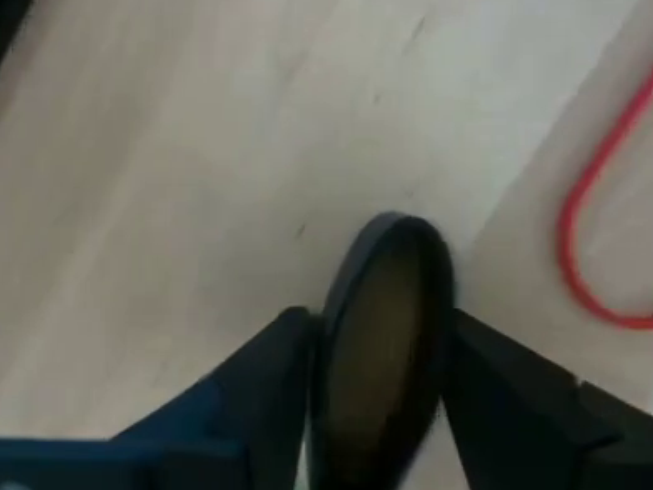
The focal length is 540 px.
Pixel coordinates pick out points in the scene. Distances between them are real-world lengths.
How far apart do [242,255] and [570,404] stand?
0.059 metres

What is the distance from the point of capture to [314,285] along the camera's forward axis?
3.96 inches

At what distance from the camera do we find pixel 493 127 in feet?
0.316

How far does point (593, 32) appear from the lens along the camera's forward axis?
94mm

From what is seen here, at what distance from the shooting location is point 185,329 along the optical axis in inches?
4.03

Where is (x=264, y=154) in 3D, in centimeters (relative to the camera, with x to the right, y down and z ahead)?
(-1.1, -1.6, 9.8)

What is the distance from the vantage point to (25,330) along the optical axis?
0.338 ft

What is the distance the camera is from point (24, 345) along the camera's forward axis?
0.103 meters

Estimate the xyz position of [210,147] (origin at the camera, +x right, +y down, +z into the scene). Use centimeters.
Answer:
(-2.1, -1.8, 9.8)

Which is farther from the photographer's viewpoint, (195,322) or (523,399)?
(195,322)

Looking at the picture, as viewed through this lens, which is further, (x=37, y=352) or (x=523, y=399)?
(x=37, y=352)

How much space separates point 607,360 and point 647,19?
0.061 meters

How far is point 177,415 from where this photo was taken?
63 mm

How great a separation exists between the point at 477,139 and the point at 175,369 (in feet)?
0.232

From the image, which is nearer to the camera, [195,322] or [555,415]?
[555,415]

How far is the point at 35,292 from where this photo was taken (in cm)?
10.2
